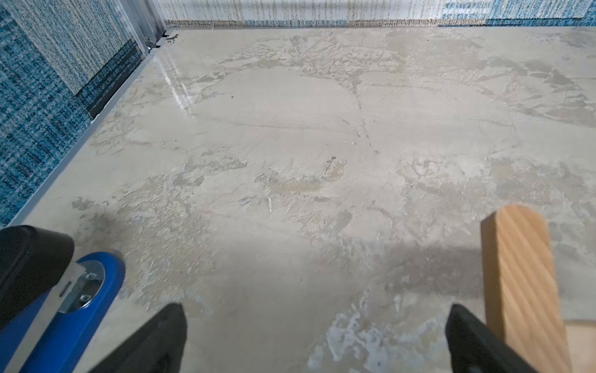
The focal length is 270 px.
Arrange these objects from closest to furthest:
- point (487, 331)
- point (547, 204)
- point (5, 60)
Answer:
point (487, 331) → point (547, 204) → point (5, 60)

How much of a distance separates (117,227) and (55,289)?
0.190 ft

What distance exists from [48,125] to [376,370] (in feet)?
1.254

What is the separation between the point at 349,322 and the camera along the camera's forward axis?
0.514 ft

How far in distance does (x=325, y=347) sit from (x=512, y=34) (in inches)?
15.98

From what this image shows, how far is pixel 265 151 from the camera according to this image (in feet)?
0.774

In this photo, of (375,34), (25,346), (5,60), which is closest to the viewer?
(25,346)

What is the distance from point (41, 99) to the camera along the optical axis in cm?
29.7

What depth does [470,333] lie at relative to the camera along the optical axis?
0.083 meters

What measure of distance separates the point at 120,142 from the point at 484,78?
0.372m

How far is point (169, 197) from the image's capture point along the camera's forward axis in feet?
0.719

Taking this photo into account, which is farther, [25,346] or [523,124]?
[523,124]

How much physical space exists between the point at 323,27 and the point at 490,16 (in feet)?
0.792

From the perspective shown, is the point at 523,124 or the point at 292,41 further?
the point at 292,41

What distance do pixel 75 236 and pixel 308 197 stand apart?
0.170m

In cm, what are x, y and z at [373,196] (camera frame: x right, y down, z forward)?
(5.7, 0.7, 20.0)

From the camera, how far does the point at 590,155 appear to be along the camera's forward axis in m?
0.200

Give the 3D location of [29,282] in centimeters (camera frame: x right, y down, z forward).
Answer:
(-12.6, 4.2, 14.0)

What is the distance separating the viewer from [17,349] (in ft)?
0.467

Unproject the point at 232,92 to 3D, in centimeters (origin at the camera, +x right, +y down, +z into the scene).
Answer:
(-7.0, -9.6, 28.9)

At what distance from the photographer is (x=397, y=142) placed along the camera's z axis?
22.8 cm

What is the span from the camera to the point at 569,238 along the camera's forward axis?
0.548 ft
